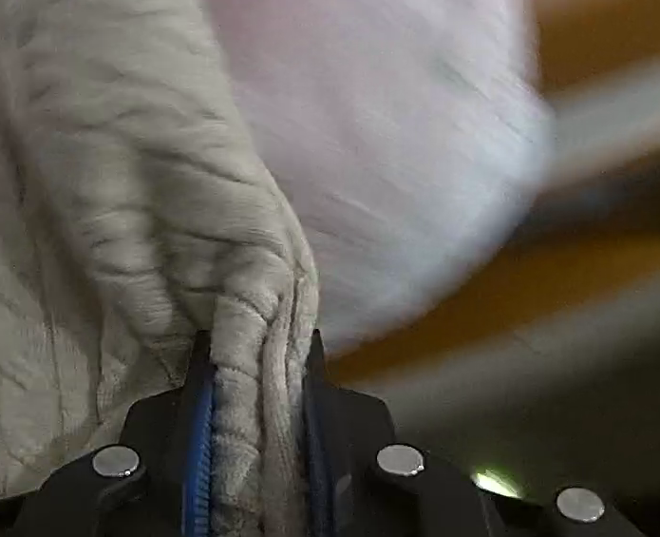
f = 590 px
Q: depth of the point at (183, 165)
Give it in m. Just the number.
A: 0.109
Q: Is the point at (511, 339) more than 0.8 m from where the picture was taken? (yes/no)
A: Yes
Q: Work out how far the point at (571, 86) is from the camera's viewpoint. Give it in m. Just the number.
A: 0.626
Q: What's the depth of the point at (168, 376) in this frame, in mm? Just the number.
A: 119
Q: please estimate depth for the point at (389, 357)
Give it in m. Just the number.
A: 1.776
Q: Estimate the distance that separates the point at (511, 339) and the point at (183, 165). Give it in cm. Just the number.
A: 179.5
